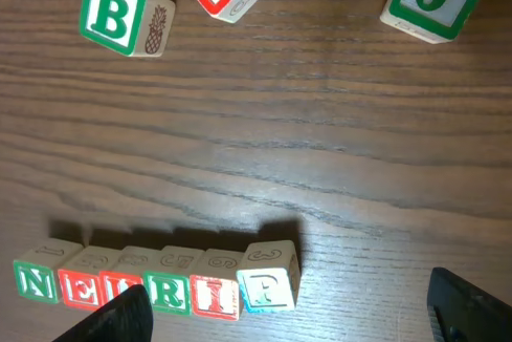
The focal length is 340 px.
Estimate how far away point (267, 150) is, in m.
0.198
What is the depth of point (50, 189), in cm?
23.4
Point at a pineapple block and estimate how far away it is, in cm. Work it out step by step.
Location: (127, 19)
Endpoints: (80, 25), (170, 25)
Size in the image = 170 − 80 = 90 px
Actual size ≈ 4.2 cm
Distance = focal length × actual size / size in the image = 340 × 4.2 / 90 = 15.9 cm
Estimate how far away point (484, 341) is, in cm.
7.3
